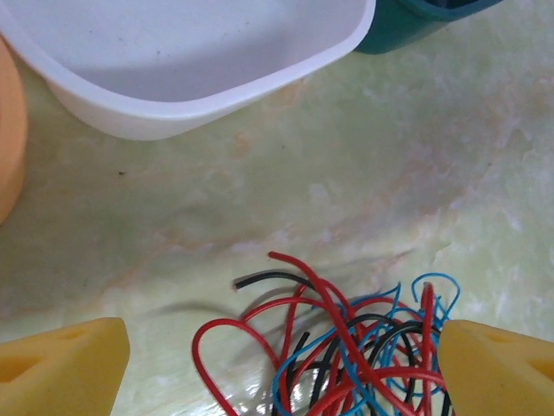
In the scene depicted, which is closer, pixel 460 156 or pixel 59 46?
pixel 59 46

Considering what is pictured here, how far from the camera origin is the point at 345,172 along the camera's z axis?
0.227m

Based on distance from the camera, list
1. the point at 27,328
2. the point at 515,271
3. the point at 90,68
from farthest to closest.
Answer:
the point at 515,271, the point at 90,68, the point at 27,328

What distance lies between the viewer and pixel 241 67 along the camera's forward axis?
0.201 m

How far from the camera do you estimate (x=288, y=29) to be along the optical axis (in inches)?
8.34

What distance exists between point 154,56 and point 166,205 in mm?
78

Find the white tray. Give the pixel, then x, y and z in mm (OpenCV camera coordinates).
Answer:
(172, 108), at (-35, -33, 116)

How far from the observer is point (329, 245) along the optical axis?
0.213 meters

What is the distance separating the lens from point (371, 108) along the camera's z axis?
0.245m

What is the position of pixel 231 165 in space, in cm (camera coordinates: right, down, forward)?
(-2.5, -2.3, 19.3)

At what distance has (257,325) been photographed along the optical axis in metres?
0.186

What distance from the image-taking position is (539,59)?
14.04 inches

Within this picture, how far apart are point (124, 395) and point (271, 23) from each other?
0.705ft

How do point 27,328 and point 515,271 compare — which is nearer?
point 27,328

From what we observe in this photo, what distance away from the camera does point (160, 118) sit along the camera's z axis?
0.378 feet

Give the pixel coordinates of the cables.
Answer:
(350, 348)

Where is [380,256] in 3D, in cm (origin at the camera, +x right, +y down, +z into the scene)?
(6.8, 3.2, 22.9)

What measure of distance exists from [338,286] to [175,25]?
175 millimetres

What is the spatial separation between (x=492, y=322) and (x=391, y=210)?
126 millimetres
